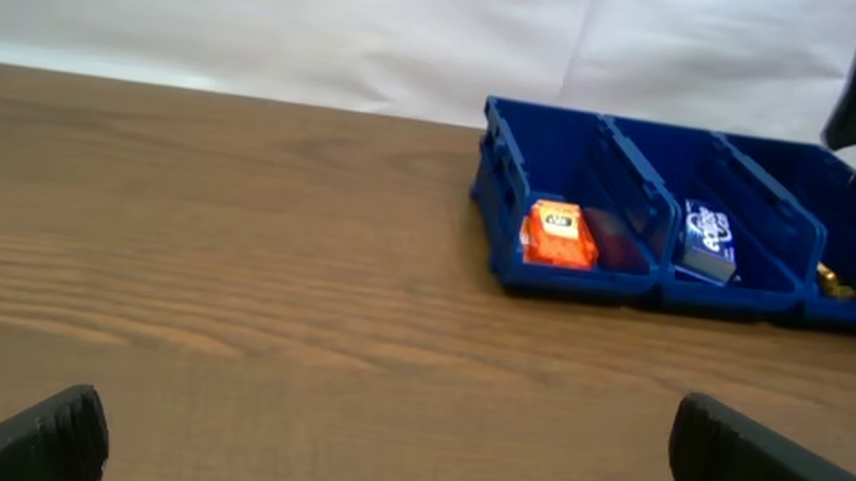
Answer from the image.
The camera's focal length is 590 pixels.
- Find the left/right offset of the tray at (498, 201) relative to the tips of the gripper.
A: right: 3 inches B: left: 3 inches
- A
- How far does the TCP still need to travel forward to reach the level of the tray at (498, 201)?
A: 8 inches B: 13 inches C: 5 inches D: 21 inches
- B
